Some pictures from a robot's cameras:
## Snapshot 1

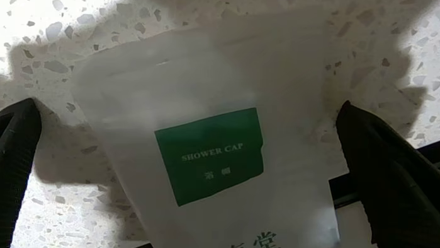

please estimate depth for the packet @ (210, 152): 12.7 cm
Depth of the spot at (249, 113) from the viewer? 12.5 cm
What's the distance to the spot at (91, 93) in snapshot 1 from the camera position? 11.9 cm
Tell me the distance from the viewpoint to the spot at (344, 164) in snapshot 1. 15.1 cm
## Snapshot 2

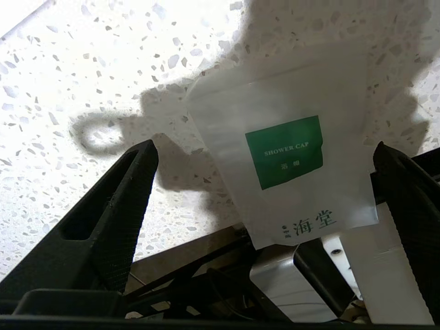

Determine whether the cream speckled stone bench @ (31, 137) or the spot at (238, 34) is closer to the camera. The spot at (238, 34)
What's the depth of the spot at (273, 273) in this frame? 31.1 cm
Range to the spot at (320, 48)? 11.1 cm
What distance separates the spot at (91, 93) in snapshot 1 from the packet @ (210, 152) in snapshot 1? 4.1 cm
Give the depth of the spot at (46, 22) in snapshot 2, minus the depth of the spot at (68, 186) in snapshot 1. -3.0 cm
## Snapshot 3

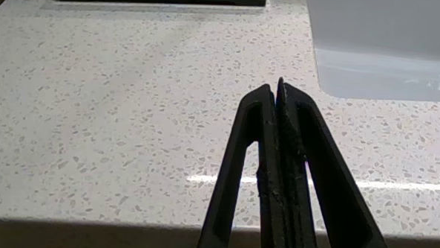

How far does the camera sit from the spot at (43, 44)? 44.8 cm
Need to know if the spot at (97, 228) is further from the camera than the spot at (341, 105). Nope
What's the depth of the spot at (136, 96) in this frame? 38.4 cm
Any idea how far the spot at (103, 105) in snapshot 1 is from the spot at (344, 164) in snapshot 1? 8.6 cm
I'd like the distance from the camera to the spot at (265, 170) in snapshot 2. 13.3 cm
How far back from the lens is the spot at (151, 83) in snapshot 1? 11.8 cm
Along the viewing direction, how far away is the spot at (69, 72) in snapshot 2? 12.3 cm
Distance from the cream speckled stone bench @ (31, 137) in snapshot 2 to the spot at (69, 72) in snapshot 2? 4.1 cm
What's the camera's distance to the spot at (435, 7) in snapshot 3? 63.3 cm
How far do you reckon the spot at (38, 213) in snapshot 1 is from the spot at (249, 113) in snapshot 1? 9.0 cm
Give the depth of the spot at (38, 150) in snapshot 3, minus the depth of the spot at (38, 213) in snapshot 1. 18.7 cm
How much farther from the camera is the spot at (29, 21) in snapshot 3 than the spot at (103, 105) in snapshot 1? 36.3 cm
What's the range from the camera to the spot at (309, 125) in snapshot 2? 12.3 cm
